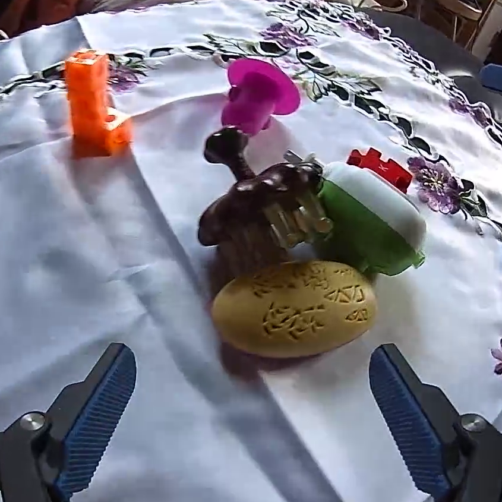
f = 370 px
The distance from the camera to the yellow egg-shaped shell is 144mm.
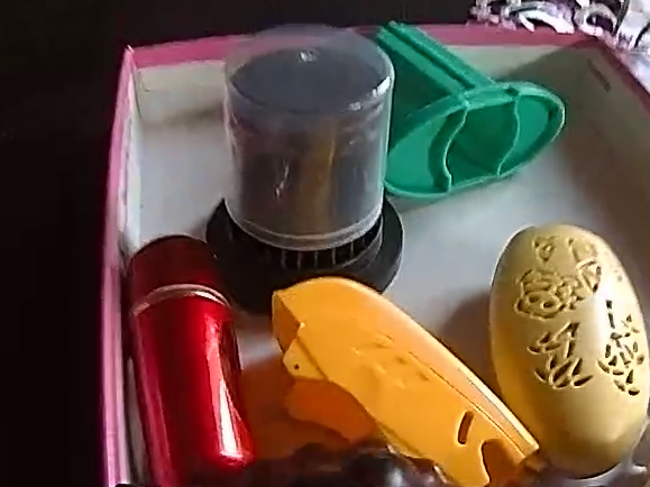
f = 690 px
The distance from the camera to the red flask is 158mm.
